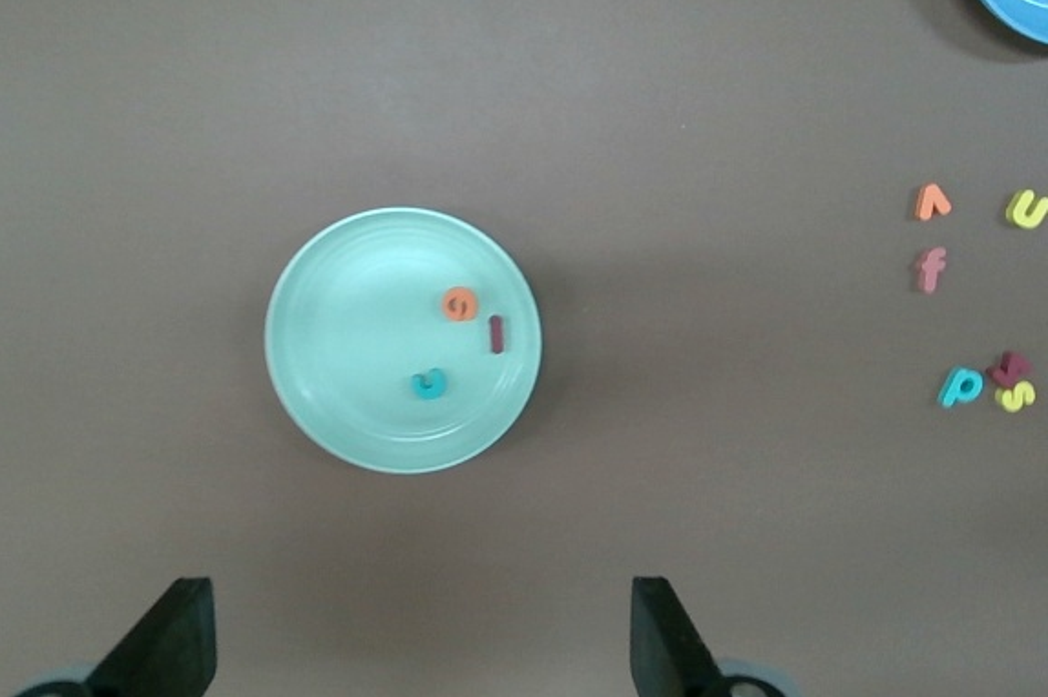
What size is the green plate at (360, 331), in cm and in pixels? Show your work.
True size ≈ 19.7 cm
Opposite edges: (272, 296), (533, 383)
Apparent size = √((533 − 272)² + (383 − 296)²) = 275 px
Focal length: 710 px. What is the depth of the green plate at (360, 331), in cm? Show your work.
Distance from the camera = focal length × true size ÷ apparent size = 710 × 19.7 ÷ 275 = 50.9 cm
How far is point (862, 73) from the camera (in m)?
0.495
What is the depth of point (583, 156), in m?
0.505
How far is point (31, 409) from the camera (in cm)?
54.2
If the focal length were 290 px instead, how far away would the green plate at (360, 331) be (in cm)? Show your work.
Distance from the camera = focal length × true size ÷ apparent size = 290 × 19.7 ÷ 275 = 20.8 cm
